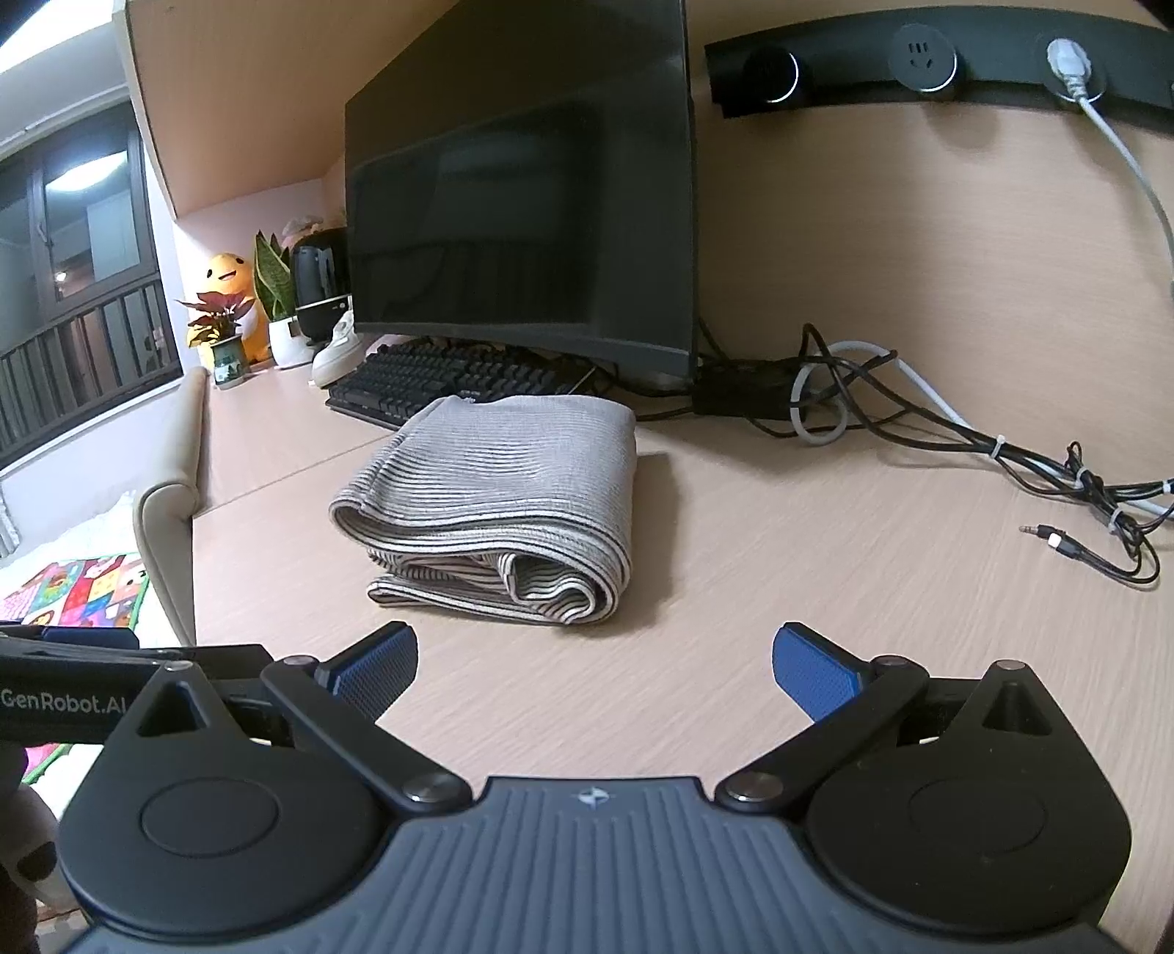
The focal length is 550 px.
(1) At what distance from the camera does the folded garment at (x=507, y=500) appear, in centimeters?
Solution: Approx. 27.5 centimeters.
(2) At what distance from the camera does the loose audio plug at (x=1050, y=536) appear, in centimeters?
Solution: Approx. 26.5 centimeters.
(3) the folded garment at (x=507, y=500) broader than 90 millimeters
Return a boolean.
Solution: True
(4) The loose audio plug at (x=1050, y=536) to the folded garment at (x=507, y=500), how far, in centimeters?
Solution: Approx. 34.1 centimeters.
